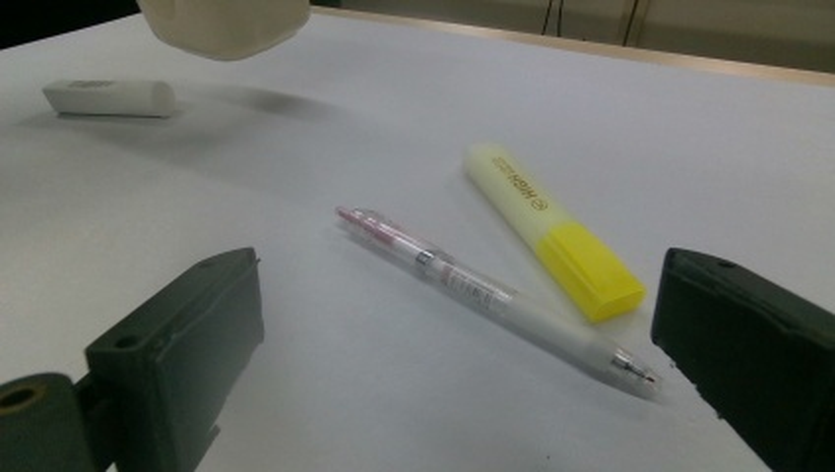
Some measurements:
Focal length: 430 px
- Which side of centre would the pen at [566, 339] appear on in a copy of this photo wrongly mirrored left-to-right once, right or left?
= left
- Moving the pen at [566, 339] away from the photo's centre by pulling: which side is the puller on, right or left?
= right
